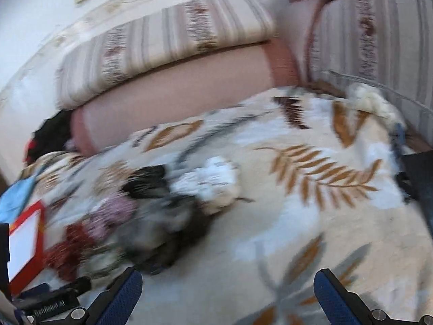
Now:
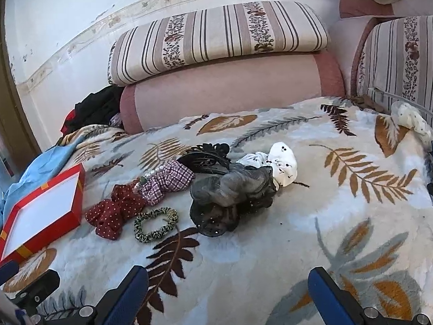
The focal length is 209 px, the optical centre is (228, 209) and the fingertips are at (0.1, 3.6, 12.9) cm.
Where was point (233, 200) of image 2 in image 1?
[160, 241]
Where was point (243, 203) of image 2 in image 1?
[178, 236]
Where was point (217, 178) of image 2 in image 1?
[140, 219]
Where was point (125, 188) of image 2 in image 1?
[74, 228]
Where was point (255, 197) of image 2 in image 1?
[185, 232]
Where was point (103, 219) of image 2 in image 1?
[58, 265]
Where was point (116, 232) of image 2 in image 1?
[73, 275]
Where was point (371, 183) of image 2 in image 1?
[326, 185]
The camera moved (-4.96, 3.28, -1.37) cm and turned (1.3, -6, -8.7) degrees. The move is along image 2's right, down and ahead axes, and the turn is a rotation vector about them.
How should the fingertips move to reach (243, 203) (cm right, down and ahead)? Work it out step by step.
In image 1: (178, 236)
Lens distortion: small
Without the rotation = (178, 236) rotated by (-1.3, 6, 8.7) degrees = (197, 234)
Disparity in x = 197 - 243 = -46 px
Pixels from centre = 197 - 228 = -31 px
Depth = (focal length × move right - pixels from centre × move ahead) / disparity = (209 × (-4.96) - (-31) × (-1.37)) / (-46) = (-1036.64 - 42.47) / (-46) = -1079.11 / (-46) = 23.5 cm
Right of the camera = (x - centre x) × depth / focal length = (243 - 228) × 23.5 / 209 = 1.7 cm
Down from the camera = (y - centre y) × depth / focal length = (203 - 209) × 23.5 / 209 = -0.7 cm
Offset = (right, down, depth) - fingertips = (1.7, -0.7, 23.5) - (0.1, 3.6, 12.9) = (1.6, -4.3, 10.6) cm
Between the fingers? no
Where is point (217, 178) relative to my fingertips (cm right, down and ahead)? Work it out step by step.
In image 1: (140, 219)
Lens distortion: too large to triangulate
Depth ≈ 19.1 cm
Right of the camera = (x - centre x) × depth / focal length = (217 - 228) × 19.1 / 209 = -1.0 cm
Down from the camera = (y - centre y) × depth / focal length = (178 - 209) × 19.1 / 209 = -2.8 cm
Offset = (right, down, depth) - fingertips = (-1.0, -2.8, 19.1) - (0.1, 3.6, 12.9) = (-1.1, -6.4, 6.2) cm
Between the fingers? no
